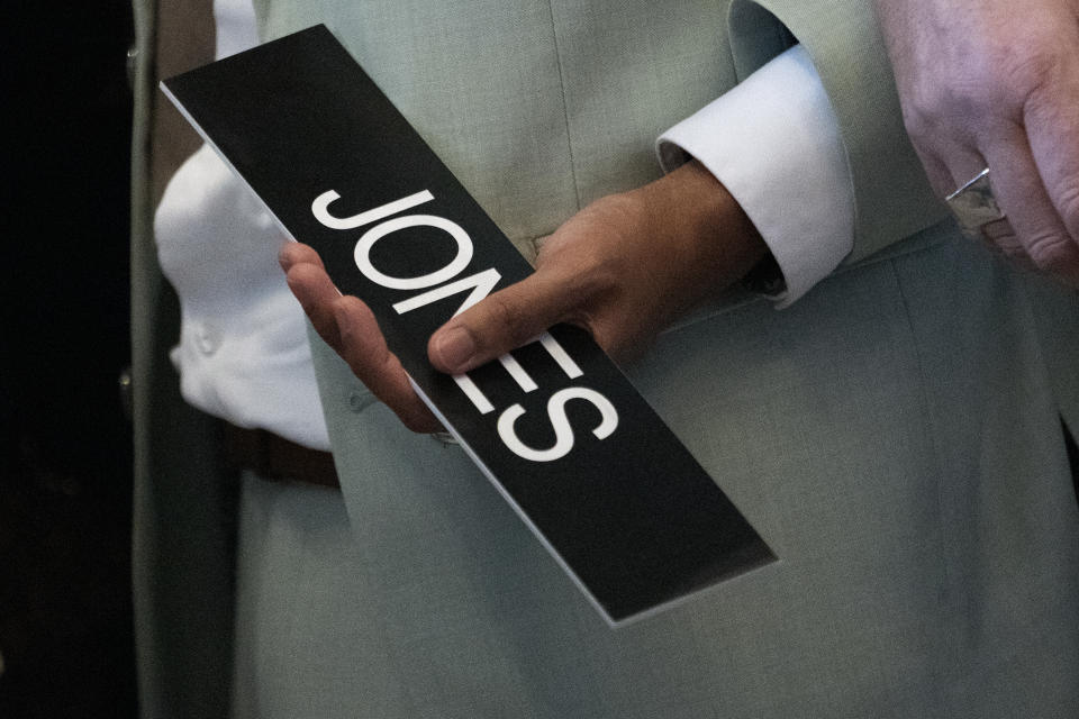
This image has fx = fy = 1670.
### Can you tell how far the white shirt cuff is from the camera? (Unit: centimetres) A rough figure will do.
67

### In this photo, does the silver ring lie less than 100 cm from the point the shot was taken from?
Yes.

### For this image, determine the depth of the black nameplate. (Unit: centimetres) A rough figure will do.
62

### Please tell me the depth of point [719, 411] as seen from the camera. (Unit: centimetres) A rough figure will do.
68

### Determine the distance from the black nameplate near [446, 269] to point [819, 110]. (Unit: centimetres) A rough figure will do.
17

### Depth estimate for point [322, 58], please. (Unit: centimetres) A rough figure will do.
68

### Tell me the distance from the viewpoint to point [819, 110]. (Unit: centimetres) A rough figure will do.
67

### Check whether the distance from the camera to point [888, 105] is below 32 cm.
No.

